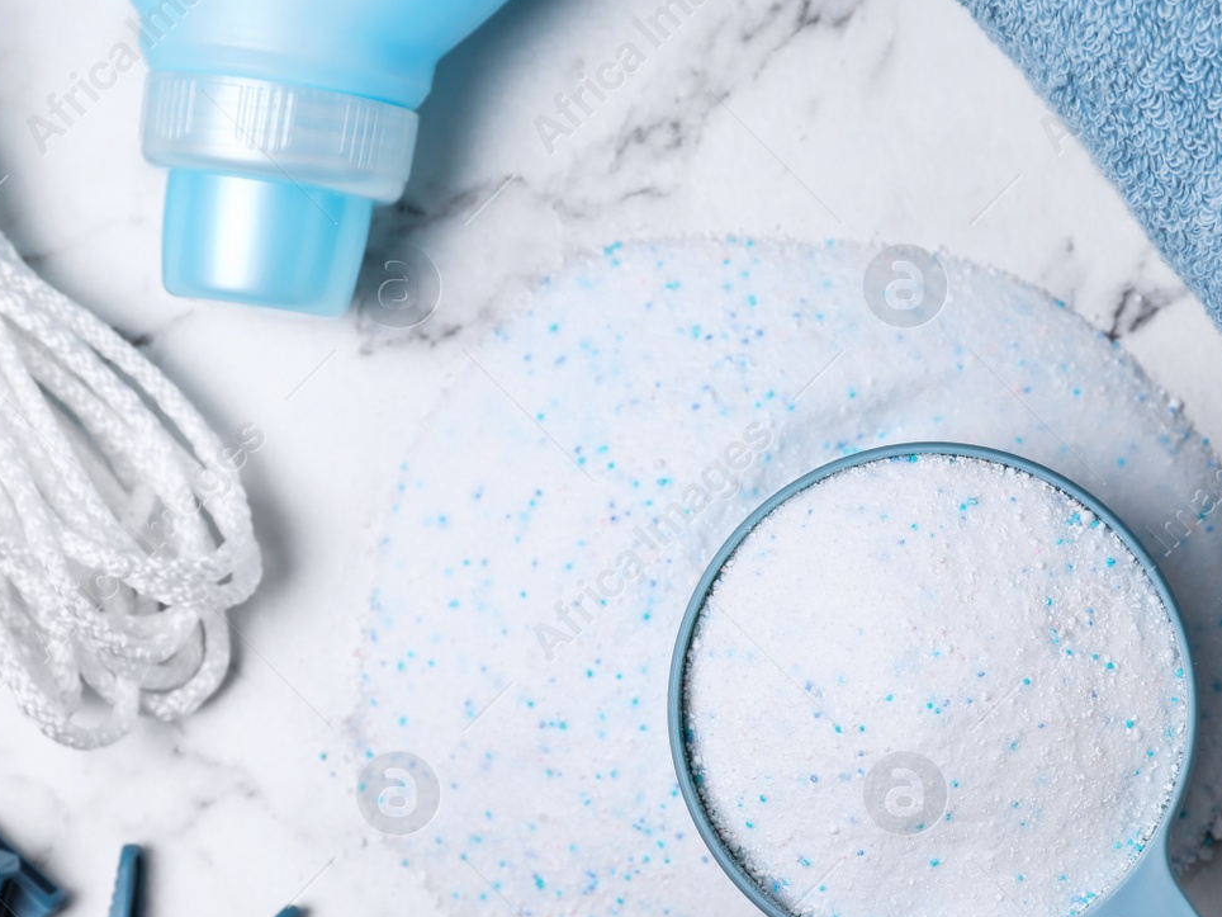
**the spilled detergent powder near x=617, y=565, width
Answer in cm. Digits only.**
14.0

**Tell me how wide the scoop rim is. Answer in cm. Digits only.**
7.7

